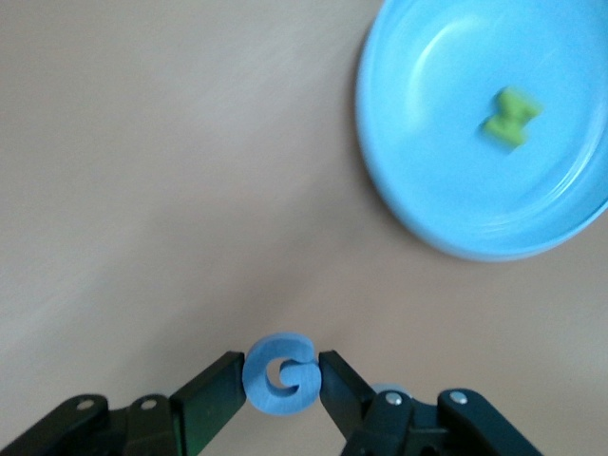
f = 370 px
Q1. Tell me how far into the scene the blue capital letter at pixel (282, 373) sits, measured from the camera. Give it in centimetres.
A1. ~14.5 centimetres

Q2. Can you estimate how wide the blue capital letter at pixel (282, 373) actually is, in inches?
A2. ~1.2 inches

